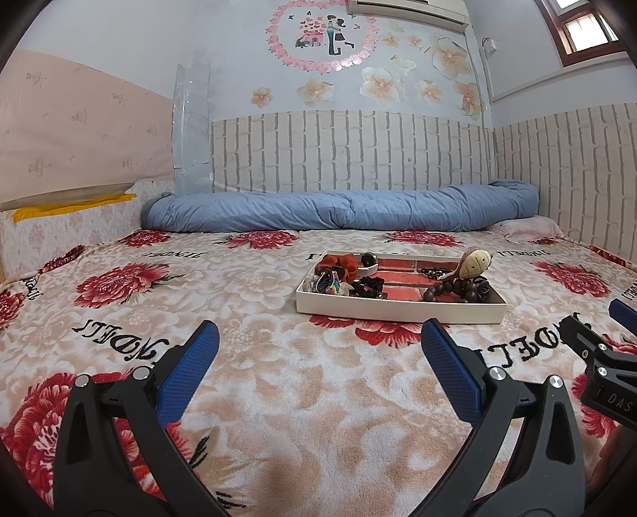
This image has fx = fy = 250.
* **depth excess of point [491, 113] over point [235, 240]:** 0.330 m
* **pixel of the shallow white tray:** [400, 309]
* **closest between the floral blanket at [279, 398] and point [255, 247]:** the floral blanket at [279, 398]
